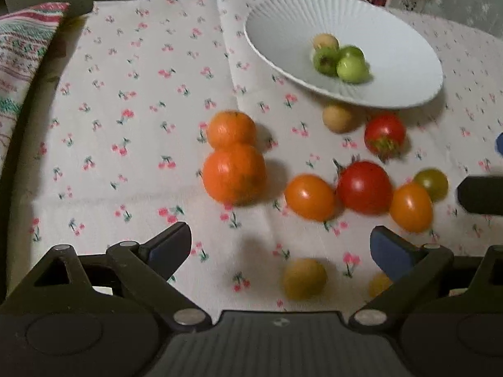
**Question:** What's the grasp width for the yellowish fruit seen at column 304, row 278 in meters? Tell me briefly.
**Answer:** The yellowish fruit seen at column 304, row 278: about 0.028 m.

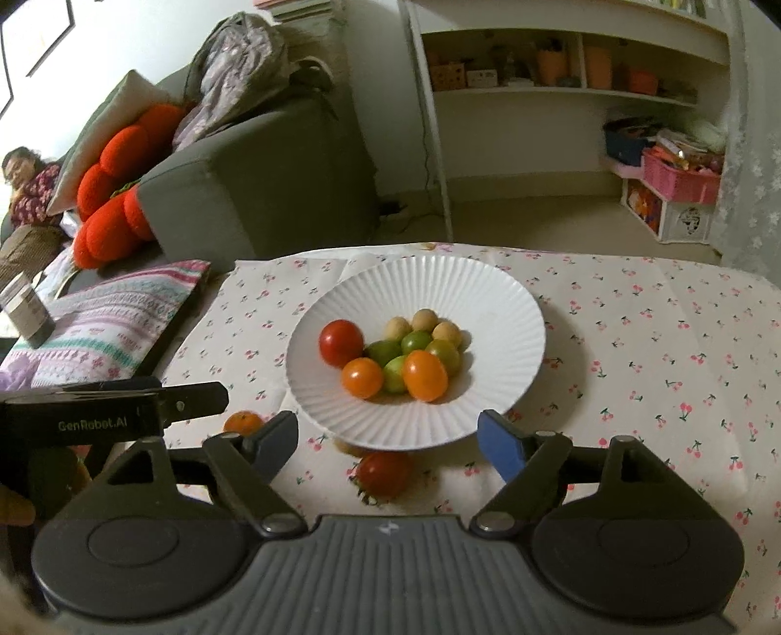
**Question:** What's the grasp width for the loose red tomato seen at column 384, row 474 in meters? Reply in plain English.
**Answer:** The loose red tomato seen at column 384, row 474: about 0.038 m.

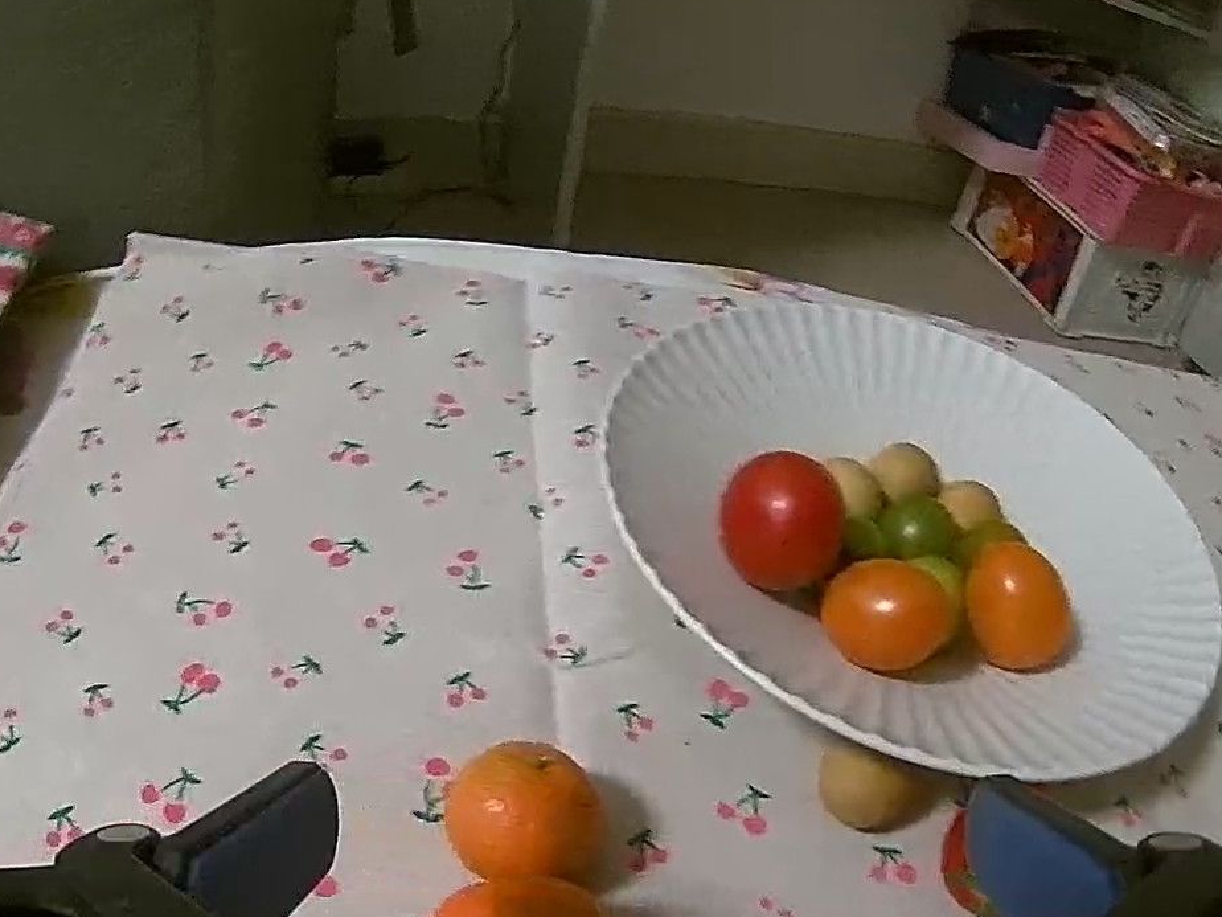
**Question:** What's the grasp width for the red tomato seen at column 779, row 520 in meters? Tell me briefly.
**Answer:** The red tomato seen at column 779, row 520: about 0.036 m.

